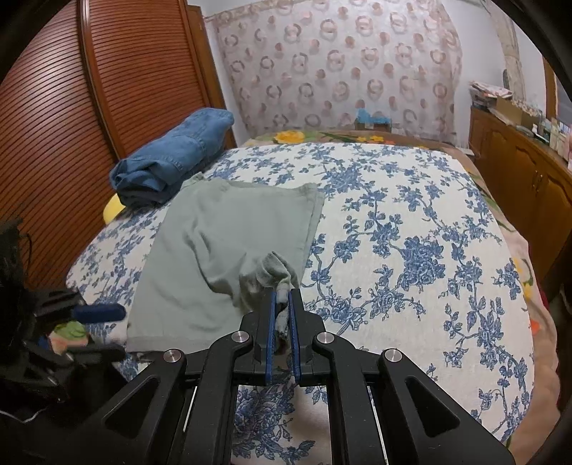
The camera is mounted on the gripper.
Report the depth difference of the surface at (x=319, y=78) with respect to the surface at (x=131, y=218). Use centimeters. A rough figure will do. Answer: 123 cm
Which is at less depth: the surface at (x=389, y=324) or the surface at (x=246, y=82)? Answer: the surface at (x=389, y=324)
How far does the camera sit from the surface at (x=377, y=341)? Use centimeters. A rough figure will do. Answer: 13 cm
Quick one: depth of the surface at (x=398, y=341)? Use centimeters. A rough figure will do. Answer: 13 cm
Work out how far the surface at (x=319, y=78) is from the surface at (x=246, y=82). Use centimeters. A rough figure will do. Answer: 74 cm
